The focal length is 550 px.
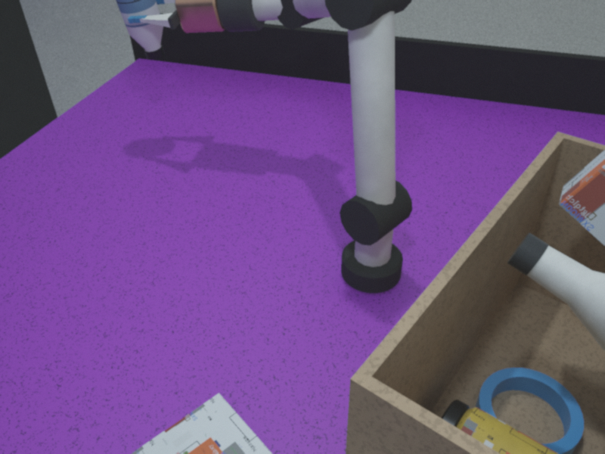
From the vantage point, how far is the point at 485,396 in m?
0.567

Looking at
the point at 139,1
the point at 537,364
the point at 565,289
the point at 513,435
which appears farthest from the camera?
the point at 139,1

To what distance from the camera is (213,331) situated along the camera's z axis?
26.58 inches

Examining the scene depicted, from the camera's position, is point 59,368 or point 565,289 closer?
point 565,289

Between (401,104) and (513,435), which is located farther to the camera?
(401,104)

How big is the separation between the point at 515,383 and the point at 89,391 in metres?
0.464

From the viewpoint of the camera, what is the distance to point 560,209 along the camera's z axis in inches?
24.99

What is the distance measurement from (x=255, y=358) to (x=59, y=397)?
0.217m

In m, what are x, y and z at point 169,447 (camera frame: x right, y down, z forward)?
(-0.120, 0.200, 0.502)

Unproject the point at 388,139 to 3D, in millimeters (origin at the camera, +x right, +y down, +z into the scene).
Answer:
(94, -96, 607)

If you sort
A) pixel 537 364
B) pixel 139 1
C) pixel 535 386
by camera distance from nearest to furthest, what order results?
pixel 535 386 < pixel 537 364 < pixel 139 1

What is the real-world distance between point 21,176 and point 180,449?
0.646m

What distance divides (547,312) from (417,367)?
31.2 cm

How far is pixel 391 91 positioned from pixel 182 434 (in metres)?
0.397

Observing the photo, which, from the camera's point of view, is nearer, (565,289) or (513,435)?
(565,289)

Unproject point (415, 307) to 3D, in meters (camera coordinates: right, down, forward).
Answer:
(0.083, 0.059, 0.405)

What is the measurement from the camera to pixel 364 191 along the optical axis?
0.645m

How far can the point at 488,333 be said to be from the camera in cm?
66.2

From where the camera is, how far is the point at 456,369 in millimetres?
608

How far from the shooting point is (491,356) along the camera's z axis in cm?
63.6

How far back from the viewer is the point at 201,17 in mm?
789

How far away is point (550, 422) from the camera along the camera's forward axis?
22.45 inches

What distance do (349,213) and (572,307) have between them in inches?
11.64
